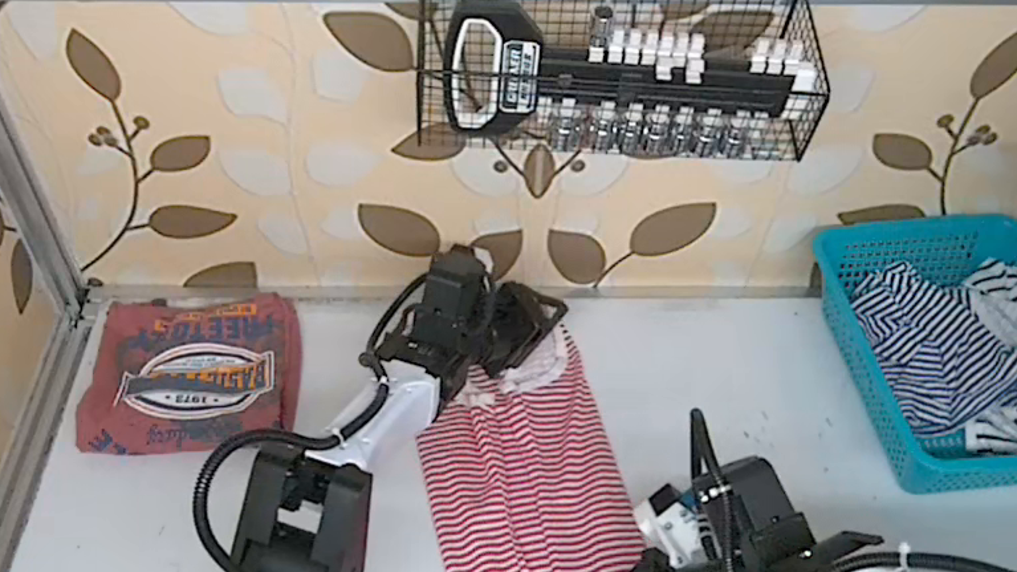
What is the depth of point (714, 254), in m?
1.22
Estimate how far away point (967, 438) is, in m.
1.07
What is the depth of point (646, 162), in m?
1.12
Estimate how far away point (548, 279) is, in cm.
125.1
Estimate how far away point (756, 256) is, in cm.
123.0
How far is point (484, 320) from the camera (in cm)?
98.5
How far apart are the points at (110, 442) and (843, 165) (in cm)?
87.9
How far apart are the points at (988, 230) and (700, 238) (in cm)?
33.7
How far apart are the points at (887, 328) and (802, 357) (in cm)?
10.0
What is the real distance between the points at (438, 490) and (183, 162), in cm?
47.6
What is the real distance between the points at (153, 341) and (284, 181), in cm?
24.7
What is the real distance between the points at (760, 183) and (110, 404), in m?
0.78
